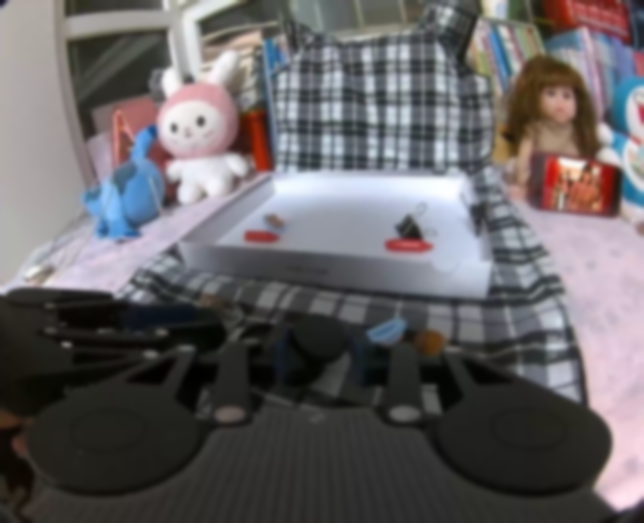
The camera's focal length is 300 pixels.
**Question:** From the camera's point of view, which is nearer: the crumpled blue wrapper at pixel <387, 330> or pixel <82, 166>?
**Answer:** The crumpled blue wrapper at pixel <387, 330>.

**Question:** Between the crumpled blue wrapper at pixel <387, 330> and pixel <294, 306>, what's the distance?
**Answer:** 8.0 cm.

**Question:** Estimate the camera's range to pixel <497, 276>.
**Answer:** 22.7 cm.

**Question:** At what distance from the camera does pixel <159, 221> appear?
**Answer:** 47.7 cm.

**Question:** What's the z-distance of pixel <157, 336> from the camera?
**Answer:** 13.7 cm.

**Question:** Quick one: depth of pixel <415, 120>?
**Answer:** 45.1 cm.

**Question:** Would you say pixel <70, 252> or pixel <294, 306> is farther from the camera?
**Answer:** Pixel <70, 252>.

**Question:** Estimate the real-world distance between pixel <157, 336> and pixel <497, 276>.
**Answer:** 25.7 cm.

